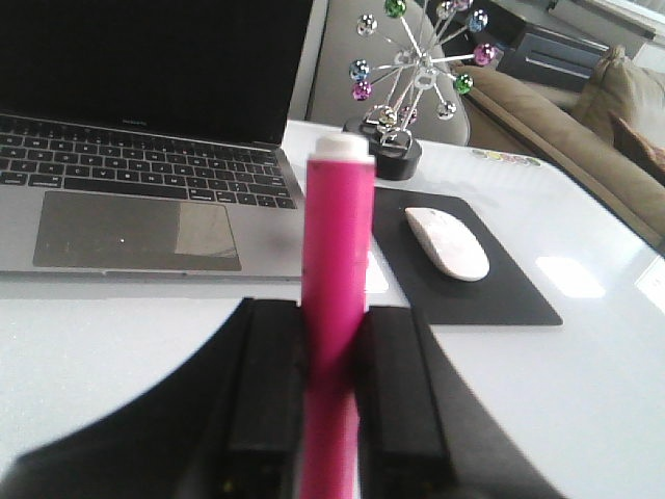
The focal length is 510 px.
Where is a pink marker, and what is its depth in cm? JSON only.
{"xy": [340, 166], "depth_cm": 9.9}
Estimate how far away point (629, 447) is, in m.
0.39
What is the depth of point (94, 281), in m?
0.35
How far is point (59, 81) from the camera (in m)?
0.46
